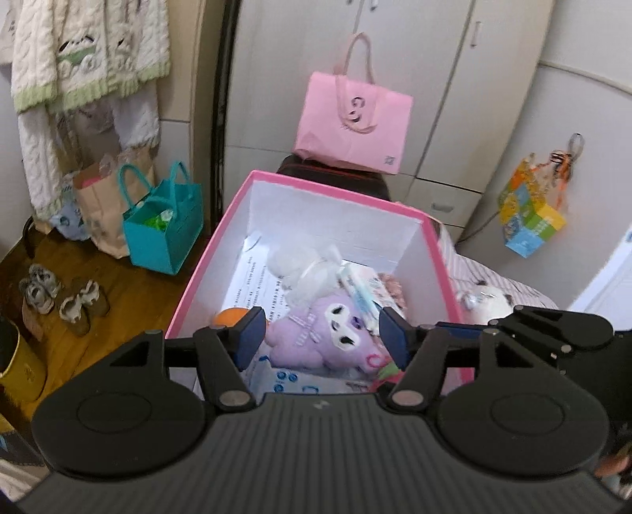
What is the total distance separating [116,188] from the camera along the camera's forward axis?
0.782 meters

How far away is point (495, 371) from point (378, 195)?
82.2cm

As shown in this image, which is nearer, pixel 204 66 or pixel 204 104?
pixel 204 66

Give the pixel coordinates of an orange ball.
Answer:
(229, 316)

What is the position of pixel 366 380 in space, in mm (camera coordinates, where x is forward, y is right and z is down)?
(248, 43, 125)

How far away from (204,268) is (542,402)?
0.208 metres

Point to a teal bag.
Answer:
(162, 229)

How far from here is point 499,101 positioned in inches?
32.93

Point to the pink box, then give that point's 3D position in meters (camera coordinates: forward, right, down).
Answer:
(340,198), at (0.318, 0.023, -0.049)

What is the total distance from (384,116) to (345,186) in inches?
9.45

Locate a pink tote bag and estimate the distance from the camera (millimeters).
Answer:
[352, 123], 796 millimeters

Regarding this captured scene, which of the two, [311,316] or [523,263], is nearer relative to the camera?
[311,316]

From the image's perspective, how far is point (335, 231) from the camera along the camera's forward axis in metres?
0.342

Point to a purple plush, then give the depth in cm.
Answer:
[316, 336], 25.6 cm

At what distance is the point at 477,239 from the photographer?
3.759 ft

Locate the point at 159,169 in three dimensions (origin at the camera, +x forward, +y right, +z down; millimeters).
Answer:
(1082, -671, -312)

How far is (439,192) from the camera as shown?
110.3 cm

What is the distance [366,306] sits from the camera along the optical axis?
0.274 metres

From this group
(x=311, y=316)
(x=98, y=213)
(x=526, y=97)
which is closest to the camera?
(x=311, y=316)

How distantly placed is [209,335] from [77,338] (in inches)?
44.86

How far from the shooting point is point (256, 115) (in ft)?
2.880

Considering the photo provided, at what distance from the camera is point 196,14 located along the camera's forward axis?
702 mm
